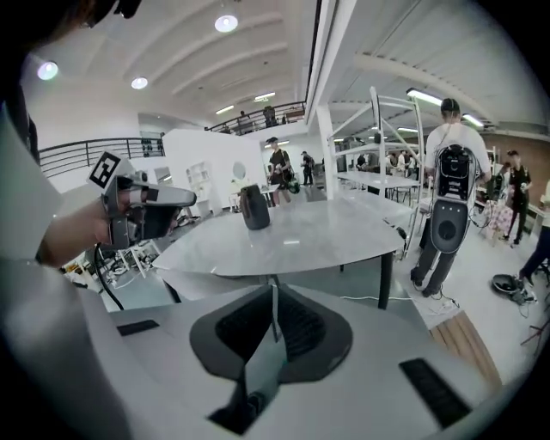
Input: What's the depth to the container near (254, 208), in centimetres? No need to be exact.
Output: It's 60 centimetres away.
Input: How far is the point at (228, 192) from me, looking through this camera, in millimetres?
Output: That's 4382 millimetres.
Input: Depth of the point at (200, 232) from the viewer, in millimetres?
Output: Maybe 806 millimetres.
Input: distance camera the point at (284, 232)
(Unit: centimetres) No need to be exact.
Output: Somewhere near 57 centimetres.
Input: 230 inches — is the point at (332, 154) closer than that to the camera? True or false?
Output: true
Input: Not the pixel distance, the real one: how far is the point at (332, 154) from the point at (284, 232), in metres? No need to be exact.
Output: Around 2.89 metres, point to point.
